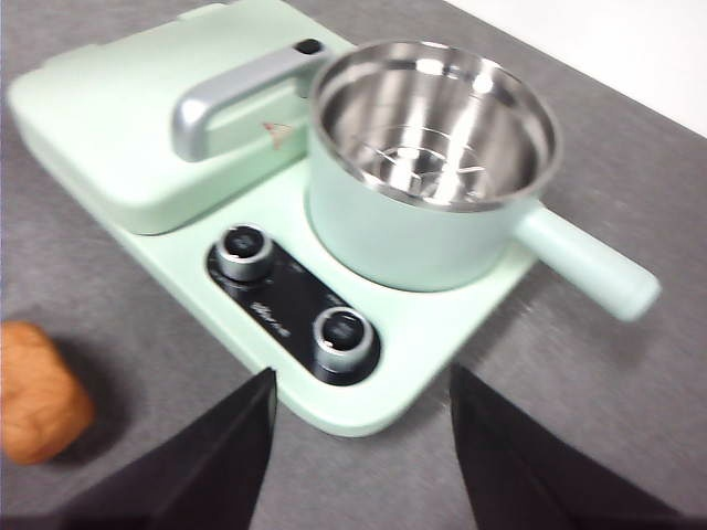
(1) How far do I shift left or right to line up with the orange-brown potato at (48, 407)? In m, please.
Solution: left by 0.17 m
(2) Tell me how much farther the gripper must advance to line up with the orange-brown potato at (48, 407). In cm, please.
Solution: 12 cm
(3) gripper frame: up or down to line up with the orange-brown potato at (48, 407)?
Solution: down
